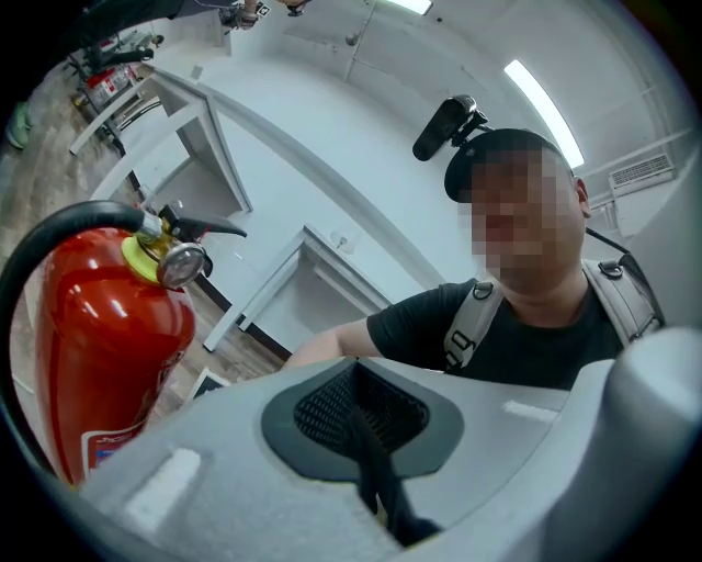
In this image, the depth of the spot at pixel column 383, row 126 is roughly 162 cm.
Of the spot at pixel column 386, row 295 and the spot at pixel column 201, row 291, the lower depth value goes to the spot at pixel column 386, row 295.
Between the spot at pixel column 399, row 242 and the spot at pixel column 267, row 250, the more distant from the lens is the spot at pixel column 399, row 242.
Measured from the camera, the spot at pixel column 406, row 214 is 151 cm away.
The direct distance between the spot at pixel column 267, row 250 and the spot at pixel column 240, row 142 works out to 126 cm.
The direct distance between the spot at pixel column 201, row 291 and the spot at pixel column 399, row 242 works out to 171 cm.
